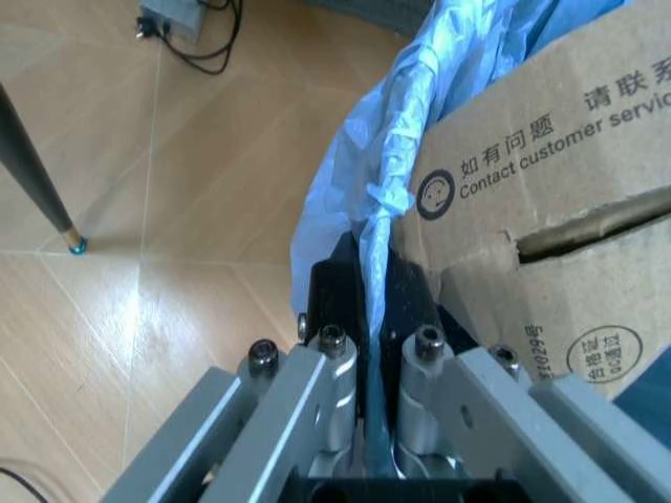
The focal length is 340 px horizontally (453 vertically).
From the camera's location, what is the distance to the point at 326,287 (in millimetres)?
106

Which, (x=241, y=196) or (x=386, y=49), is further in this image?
(x=386, y=49)

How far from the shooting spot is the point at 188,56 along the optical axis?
0.877m

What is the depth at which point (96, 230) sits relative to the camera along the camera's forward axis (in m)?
0.748

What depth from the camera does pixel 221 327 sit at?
0.793m

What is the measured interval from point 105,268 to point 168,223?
0.480ft

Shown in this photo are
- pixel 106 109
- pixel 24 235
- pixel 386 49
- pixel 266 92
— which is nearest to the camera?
pixel 24 235

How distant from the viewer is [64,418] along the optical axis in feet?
2.220

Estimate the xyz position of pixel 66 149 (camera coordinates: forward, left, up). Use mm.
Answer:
(758, 597, 173)

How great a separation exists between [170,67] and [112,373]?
562 millimetres

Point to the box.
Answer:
[545, 147]

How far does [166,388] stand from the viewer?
29.14 inches

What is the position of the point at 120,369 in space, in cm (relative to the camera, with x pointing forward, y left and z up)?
(71.9, 45.3, -18.5)

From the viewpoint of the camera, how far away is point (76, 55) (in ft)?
2.615

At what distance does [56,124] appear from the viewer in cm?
76.1

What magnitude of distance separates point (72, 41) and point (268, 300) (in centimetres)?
64.9

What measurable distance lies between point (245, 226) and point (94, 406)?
0.422 metres

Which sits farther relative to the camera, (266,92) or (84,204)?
(266,92)
